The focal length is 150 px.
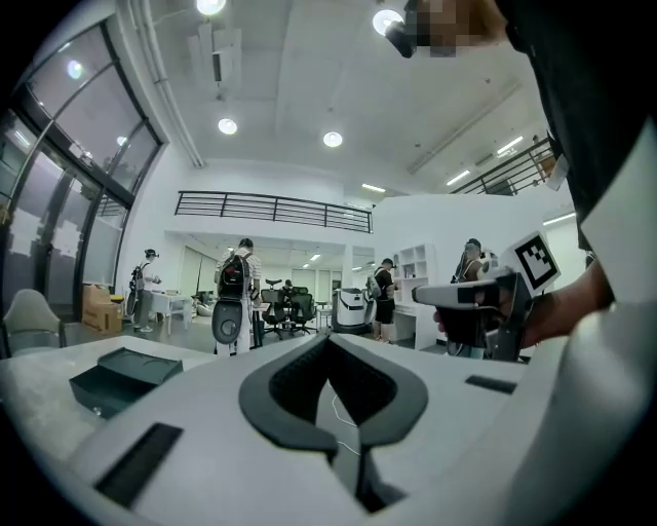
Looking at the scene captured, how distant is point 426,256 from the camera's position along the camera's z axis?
268.9 centimetres

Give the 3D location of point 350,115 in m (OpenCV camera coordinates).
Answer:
(0.738, -4.462, 3.762)

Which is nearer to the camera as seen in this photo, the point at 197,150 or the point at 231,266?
the point at 231,266

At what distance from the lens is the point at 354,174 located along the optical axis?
18.739 ft

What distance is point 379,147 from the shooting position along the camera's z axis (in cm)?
488.8

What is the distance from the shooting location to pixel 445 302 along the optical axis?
159 millimetres

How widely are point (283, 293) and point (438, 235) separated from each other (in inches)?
134.37

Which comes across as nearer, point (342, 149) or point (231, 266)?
point (231, 266)

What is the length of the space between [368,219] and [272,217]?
319.3 centimetres

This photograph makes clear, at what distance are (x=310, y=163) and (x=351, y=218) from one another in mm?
2589

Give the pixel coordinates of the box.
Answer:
(120, 372)

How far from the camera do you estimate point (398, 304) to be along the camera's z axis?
2921 mm

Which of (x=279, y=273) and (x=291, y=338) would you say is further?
(x=279, y=273)

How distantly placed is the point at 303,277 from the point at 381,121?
25.412ft

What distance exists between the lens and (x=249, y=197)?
424.3 cm

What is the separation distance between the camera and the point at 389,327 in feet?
9.07

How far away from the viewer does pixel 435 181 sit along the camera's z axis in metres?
6.20

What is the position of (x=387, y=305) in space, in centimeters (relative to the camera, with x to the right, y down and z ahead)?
(111.5, 84.9, 268.1)
